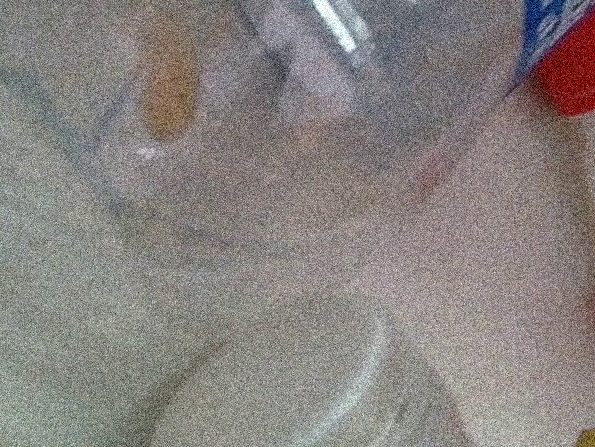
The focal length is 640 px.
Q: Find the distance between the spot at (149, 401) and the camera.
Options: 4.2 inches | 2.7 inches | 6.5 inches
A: 4.2 inches
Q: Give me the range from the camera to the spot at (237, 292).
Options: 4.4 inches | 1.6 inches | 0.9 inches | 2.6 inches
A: 4.4 inches
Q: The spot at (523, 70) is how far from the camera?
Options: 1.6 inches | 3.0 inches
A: 3.0 inches
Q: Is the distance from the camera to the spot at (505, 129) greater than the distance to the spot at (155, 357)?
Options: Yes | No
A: Yes
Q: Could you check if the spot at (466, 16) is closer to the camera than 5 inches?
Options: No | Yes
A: Yes
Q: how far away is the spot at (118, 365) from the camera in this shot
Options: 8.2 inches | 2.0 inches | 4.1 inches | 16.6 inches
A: 4.1 inches
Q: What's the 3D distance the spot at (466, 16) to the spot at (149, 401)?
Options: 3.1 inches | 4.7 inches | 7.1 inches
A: 3.1 inches
